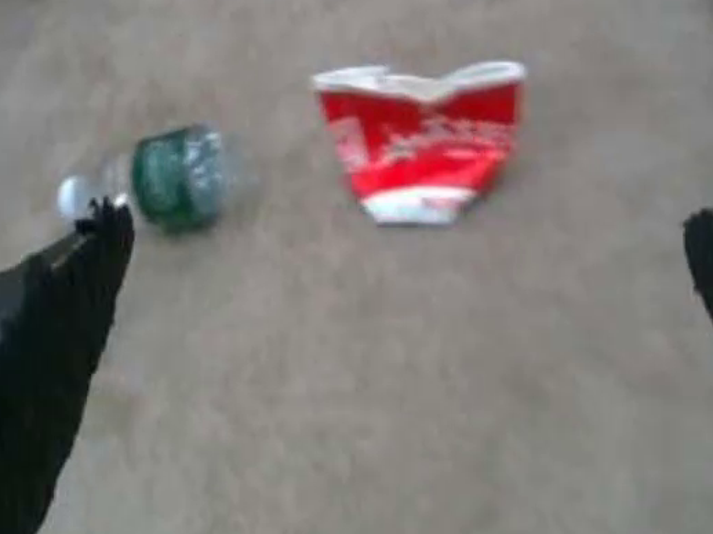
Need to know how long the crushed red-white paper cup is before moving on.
14.5 centimeters
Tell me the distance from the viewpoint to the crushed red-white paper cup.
53.2 centimeters
